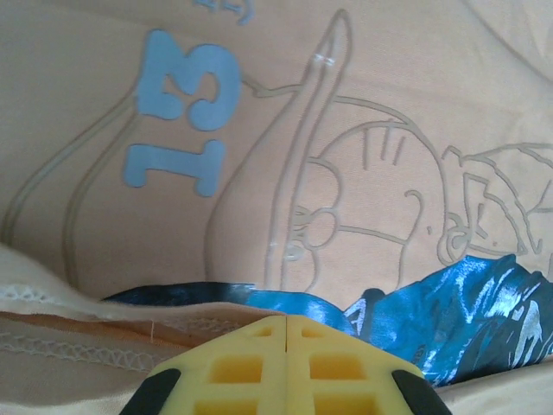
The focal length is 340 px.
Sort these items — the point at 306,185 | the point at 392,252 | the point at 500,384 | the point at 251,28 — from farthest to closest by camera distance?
the point at 500,384 → the point at 392,252 → the point at 306,185 → the point at 251,28

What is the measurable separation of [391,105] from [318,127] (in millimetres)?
30

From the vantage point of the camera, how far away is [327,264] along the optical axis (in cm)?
13.8

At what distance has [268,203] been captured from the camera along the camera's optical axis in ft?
0.390

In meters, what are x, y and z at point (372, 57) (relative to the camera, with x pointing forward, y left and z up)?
(0.114, -0.031, 0.051)

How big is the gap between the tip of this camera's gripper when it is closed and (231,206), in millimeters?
45

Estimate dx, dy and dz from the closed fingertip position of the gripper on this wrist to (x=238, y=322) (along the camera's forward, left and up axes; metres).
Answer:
(0.021, 0.015, -0.003)

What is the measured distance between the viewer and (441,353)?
189mm

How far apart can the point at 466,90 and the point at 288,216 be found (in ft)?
0.287

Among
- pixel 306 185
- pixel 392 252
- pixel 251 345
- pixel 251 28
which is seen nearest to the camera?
pixel 251 345

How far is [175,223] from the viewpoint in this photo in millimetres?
109

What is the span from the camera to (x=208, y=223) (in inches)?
4.46

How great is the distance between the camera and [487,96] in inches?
5.47

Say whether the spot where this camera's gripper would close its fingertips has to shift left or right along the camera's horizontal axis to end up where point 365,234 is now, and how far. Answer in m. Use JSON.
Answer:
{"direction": "right", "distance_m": 0.034}

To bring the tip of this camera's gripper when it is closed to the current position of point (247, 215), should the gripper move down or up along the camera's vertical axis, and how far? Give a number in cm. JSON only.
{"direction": "up", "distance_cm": 3.2}

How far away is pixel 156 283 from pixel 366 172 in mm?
86

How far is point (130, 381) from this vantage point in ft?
0.340

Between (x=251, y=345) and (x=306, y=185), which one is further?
(x=306, y=185)

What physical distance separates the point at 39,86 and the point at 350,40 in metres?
0.090

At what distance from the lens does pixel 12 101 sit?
0.083 metres

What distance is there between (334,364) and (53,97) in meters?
0.094

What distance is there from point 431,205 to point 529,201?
0.221 ft

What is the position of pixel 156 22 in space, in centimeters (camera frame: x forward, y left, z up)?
(8.9, 3.3, 4.9)

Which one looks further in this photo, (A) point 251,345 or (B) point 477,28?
(B) point 477,28

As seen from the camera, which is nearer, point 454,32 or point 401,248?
point 454,32

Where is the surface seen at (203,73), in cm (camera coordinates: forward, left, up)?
(9.7, 2.2, 3.9)

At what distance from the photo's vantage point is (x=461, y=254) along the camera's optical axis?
167mm
